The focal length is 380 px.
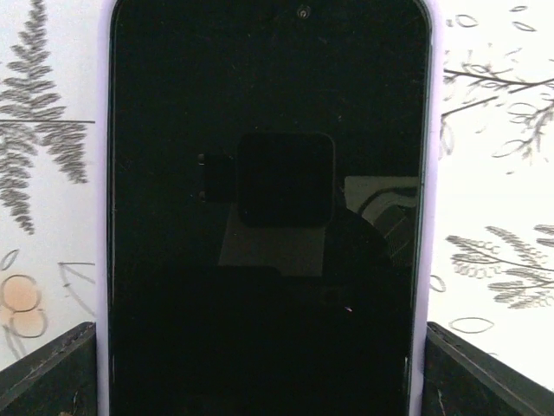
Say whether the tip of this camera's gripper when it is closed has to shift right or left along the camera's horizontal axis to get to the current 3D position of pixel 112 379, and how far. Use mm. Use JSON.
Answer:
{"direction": "left", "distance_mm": 34}

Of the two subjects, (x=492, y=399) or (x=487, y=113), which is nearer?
(x=492, y=399)

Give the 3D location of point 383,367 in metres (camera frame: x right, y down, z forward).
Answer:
(0.024, 0.036, 0.086)

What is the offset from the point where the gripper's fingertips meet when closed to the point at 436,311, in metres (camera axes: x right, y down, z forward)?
(0.046, -0.007, 0.005)

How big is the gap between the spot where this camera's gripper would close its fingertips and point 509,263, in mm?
67

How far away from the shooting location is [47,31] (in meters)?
0.089

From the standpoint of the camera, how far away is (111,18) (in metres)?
0.078

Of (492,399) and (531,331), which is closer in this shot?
(492,399)

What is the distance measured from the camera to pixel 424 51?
0.082 metres

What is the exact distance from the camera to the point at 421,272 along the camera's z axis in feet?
0.283

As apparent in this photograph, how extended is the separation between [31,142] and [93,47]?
1.14 inches

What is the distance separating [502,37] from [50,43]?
11.2 cm

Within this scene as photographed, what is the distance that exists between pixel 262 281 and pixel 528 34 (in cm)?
8.8

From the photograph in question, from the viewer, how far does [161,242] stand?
0.268ft

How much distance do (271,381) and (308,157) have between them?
0.168 feet

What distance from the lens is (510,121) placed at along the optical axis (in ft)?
0.317

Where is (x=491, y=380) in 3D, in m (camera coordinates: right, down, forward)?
(0.036, 0.029, 0.065)

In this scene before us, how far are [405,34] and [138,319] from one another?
8.6cm

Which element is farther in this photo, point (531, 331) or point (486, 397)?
point (531, 331)

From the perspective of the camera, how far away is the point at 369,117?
0.082 m

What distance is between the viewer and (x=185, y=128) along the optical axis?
80mm

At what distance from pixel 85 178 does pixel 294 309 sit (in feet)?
0.202

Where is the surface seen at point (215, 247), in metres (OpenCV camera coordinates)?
(-0.014, 0.009, 0.082)

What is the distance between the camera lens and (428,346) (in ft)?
0.281
